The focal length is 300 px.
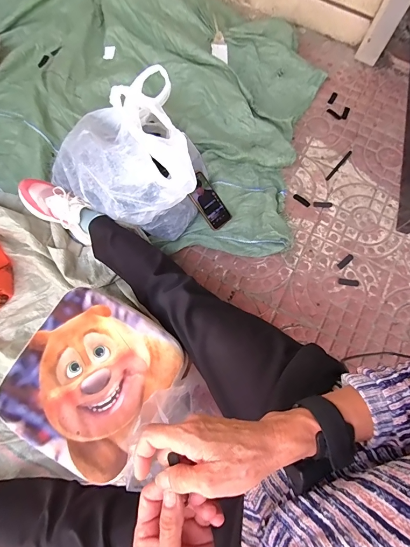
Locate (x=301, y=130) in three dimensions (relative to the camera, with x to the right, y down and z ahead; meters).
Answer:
(0.321, -0.475, 1.002)

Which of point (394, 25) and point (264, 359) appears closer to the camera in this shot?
point (264, 359)

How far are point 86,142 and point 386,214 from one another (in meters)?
0.882

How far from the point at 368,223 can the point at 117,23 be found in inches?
42.21

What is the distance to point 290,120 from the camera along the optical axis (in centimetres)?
95.4

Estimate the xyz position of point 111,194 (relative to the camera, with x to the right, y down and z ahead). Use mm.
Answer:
(-223, -189, 719)

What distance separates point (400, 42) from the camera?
109.1 centimetres

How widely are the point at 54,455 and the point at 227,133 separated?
37.21 inches

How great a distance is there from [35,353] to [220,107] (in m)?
0.871

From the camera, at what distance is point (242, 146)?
3.185 ft

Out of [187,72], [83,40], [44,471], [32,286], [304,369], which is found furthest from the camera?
[83,40]

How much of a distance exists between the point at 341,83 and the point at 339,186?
16.99 inches

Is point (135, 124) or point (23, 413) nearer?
point (23, 413)

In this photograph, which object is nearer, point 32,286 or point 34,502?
point 34,502

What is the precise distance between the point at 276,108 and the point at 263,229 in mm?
500

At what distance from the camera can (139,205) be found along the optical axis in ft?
2.374

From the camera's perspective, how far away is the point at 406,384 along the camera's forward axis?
273 mm

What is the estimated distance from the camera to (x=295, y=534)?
0.264 meters

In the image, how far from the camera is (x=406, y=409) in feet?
0.867

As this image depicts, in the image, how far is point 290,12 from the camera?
113.6cm

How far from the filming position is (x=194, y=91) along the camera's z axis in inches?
38.00

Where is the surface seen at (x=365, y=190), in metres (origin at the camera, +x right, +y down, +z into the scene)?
(0.508, -0.263, 0.954)

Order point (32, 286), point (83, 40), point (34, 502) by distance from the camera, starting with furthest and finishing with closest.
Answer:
point (83, 40)
point (32, 286)
point (34, 502)
